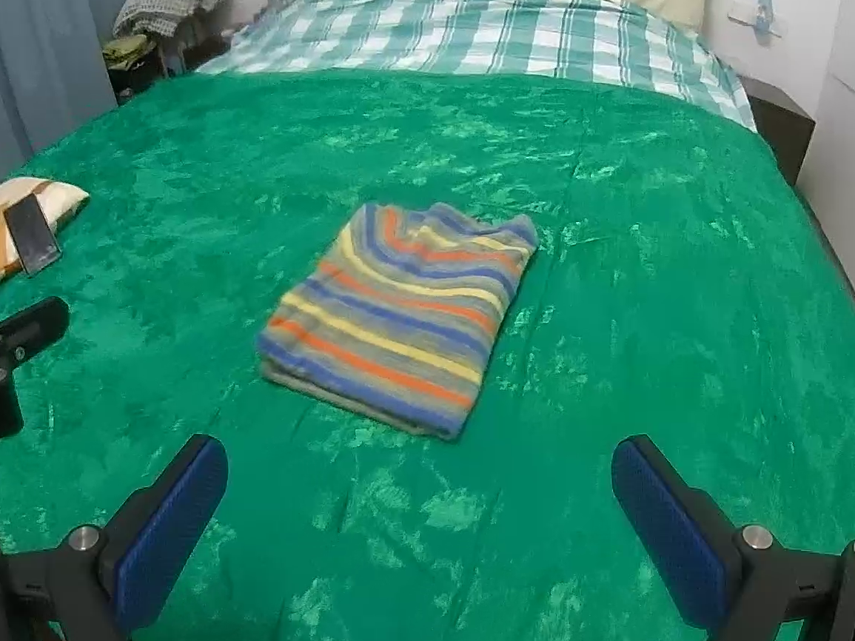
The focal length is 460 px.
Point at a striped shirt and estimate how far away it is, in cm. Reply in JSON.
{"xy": [403, 310], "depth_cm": 42.7}
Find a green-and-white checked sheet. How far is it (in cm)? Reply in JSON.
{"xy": [470, 29], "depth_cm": 115.6}
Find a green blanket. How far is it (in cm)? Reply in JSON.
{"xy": [633, 280], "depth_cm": 45.3}
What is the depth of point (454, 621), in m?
0.24
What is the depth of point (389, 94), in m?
0.88
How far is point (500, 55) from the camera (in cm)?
106.6
